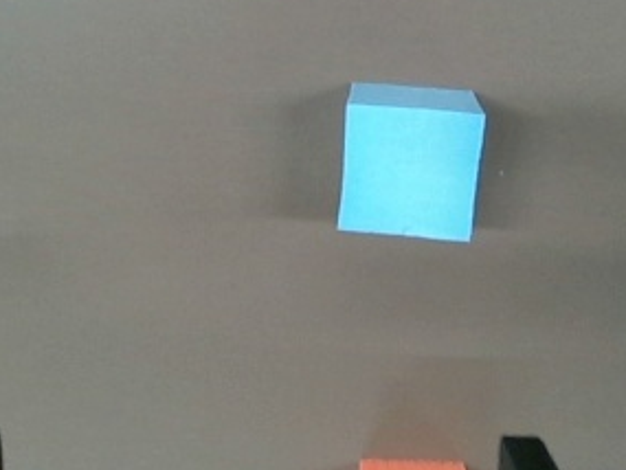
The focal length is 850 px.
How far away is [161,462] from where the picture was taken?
51.5 cm

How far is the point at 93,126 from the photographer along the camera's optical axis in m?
0.45

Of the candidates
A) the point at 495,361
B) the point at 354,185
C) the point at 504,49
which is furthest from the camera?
the point at 495,361

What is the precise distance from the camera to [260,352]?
48.5cm

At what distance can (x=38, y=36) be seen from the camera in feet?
1.41

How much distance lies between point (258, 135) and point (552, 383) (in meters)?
0.21

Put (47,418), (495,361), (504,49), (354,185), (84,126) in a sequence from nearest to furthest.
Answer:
(354,185)
(504,49)
(84,126)
(495,361)
(47,418)

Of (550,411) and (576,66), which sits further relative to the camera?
(550,411)

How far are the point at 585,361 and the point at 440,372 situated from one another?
0.260 ft

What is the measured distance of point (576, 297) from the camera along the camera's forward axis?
0.46 meters

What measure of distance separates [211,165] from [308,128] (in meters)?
0.06

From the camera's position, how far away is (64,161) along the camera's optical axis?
1.488 ft

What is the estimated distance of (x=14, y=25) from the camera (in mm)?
430

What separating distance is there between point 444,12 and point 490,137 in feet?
0.23

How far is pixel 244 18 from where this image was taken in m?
0.42

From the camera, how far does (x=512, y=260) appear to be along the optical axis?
0.46 meters

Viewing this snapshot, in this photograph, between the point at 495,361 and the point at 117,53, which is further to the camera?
the point at 495,361

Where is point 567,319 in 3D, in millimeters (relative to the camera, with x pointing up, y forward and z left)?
(-45, 466, -138)

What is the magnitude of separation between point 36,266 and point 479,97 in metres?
0.26

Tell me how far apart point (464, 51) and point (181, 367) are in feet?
0.77

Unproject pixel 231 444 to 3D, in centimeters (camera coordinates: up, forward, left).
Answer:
(-12.0, 50.7, 4.7)

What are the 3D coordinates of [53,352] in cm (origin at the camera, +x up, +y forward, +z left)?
(-6.6, 49.4, 14.8)

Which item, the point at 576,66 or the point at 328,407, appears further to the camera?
the point at 328,407
